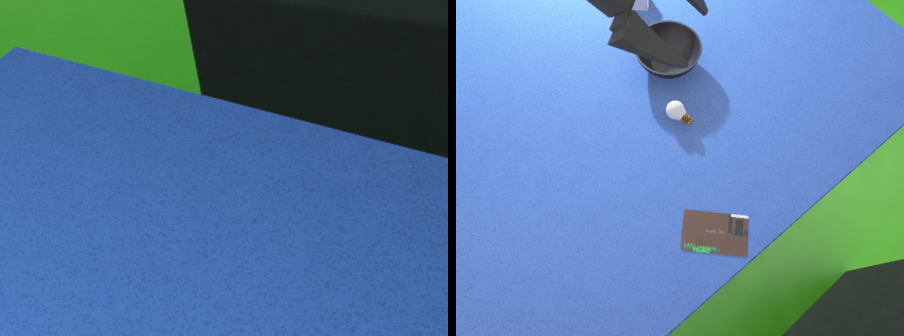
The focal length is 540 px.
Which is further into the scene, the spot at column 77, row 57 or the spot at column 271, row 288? the spot at column 77, row 57
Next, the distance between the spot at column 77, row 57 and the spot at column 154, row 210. 188.8cm
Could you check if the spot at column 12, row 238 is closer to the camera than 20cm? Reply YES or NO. NO
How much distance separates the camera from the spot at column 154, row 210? 34.9cm
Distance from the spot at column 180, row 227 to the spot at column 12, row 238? 11.3cm
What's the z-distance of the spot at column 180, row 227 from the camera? 33.7cm
